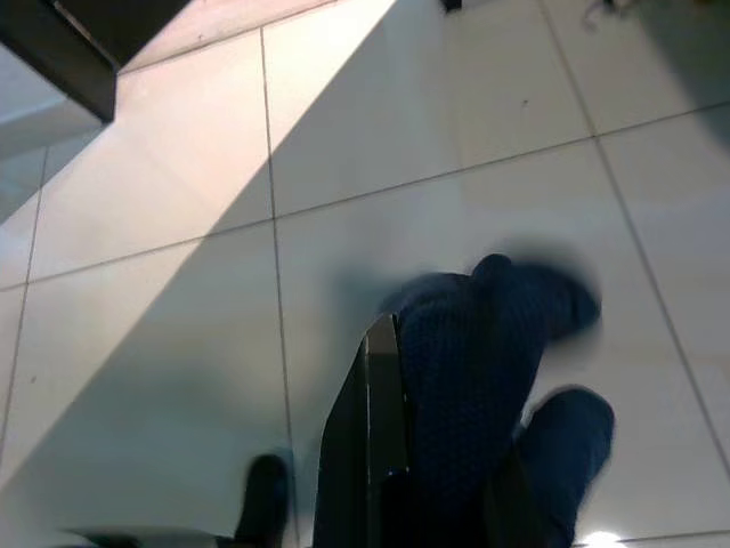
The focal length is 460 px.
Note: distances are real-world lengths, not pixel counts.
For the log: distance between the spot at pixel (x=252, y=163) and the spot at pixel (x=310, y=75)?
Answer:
The spot at pixel (x=252, y=163) and the spot at pixel (x=310, y=75) are 189 millimeters apart.
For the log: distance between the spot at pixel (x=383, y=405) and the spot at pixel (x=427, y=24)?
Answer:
The spot at pixel (x=383, y=405) and the spot at pixel (x=427, y=24) are 863 millimeters apart.
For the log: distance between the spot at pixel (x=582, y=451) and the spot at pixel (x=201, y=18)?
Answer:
The spot at pixel (x=582, y=451) and the spot at pixel (x=201, y=18) are 1089 millimeters apart.
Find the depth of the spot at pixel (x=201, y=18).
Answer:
The distance between the lens and the spot at pixel (x=201, y=18) is 957 millimeters.
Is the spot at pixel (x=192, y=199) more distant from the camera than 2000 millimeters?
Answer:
nope
